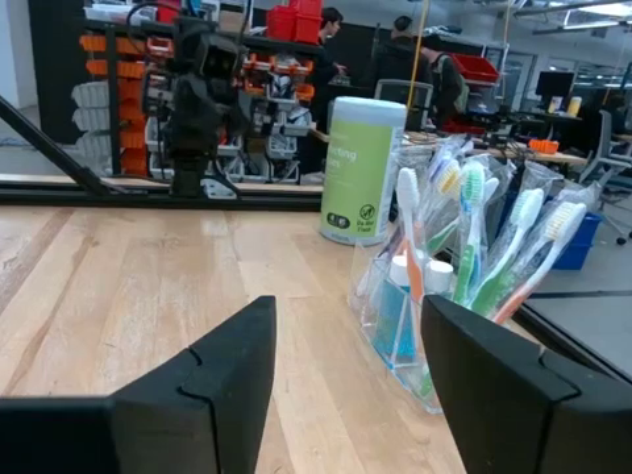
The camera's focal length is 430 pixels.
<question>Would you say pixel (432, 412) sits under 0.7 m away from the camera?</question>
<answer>yep</answer>
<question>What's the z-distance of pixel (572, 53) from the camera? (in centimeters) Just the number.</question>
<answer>492</answer>
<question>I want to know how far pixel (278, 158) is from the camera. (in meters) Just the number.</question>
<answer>2.48</answer>
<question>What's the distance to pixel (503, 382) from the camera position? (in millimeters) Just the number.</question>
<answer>70</answer>
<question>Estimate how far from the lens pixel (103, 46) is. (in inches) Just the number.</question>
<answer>96</answer>
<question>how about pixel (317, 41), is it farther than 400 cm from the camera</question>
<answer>nope</answer>
